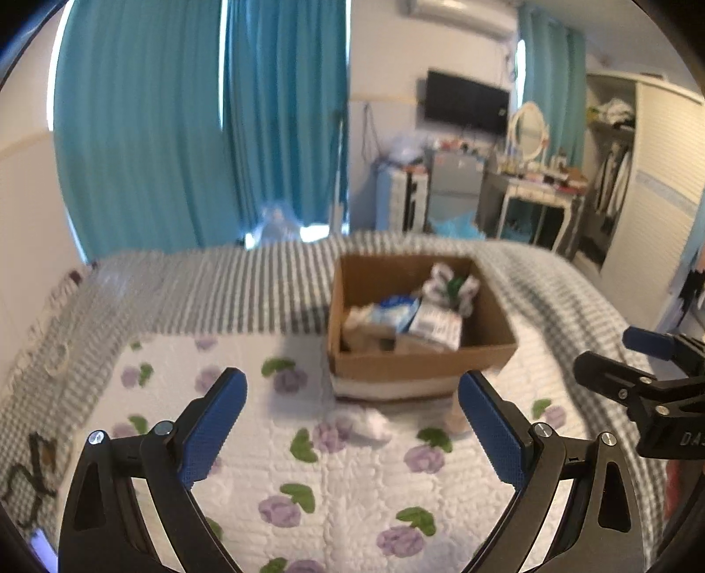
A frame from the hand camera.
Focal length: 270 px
Question: please estimate depth for the floral quilt @ x=353, y=485
Answer: Estimated at 24.4 centimetres.

Question: Is an open cardboard box in the frame? Return a boolean.
Answer: true

